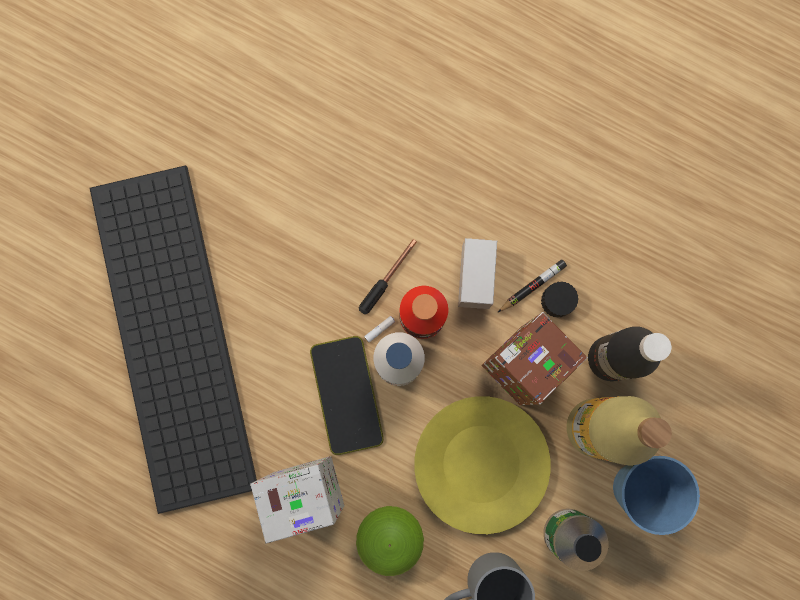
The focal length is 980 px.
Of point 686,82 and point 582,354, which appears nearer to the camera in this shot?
point 582,354

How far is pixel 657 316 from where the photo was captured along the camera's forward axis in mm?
1287

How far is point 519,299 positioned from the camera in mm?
1278

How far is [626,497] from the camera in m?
1.257

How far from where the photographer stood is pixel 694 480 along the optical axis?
115.5 cm

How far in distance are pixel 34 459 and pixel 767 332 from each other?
0.966m

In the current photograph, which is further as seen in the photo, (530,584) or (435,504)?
(435,504)

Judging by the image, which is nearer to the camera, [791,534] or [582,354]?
[582,354]

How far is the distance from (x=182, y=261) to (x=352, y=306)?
22.8 cm

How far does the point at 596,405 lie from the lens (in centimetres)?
113.9

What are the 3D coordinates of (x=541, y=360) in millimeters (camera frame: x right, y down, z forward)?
(157, 67, 1092)

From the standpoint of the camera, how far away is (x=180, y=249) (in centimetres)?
127.9

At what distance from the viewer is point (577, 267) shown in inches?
50.95

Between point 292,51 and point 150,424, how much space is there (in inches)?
20.83

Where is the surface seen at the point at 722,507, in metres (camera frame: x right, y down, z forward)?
(0.414, 0.266, 1.260)

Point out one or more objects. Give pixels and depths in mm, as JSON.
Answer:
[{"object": "cup", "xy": [658, 494], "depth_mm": 1257}, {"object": "plate", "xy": [482, 465], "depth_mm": 1261}]

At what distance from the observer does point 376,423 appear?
4.142 feet

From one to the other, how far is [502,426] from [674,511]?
0.234 metres
